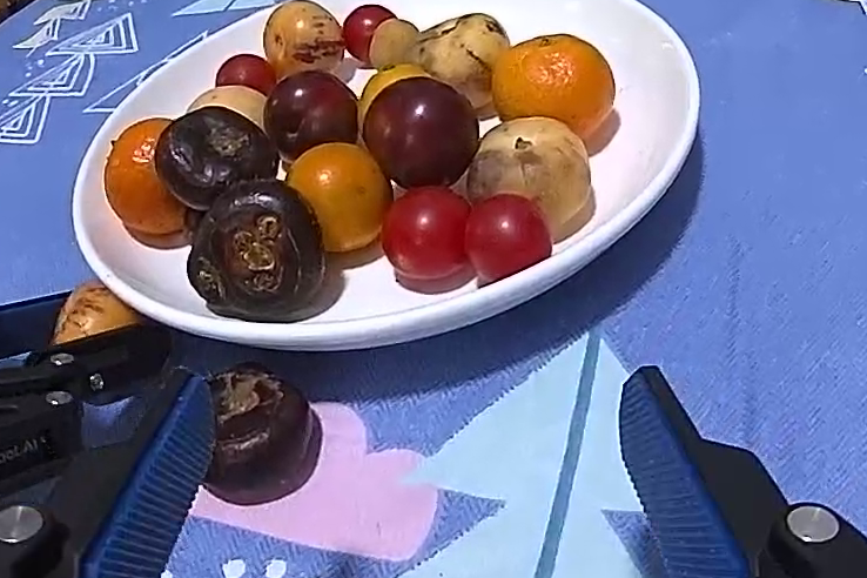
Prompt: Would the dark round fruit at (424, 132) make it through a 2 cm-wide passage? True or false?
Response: False

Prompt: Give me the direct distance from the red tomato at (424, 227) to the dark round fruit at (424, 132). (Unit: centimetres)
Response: 3.3

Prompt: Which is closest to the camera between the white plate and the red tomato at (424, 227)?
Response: red tomato

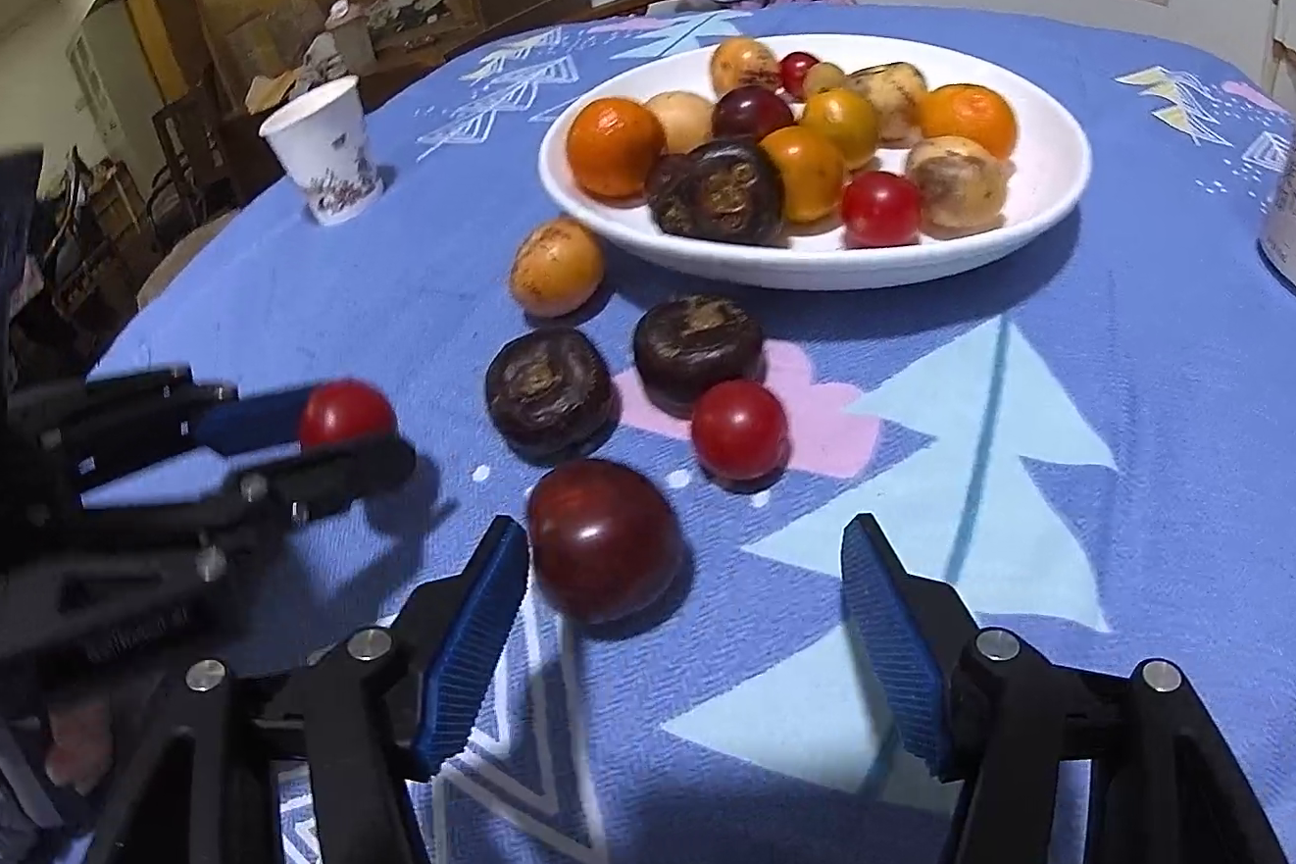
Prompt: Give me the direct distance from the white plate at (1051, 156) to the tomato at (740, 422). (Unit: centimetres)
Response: 20.3

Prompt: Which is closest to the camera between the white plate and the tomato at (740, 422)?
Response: tomato

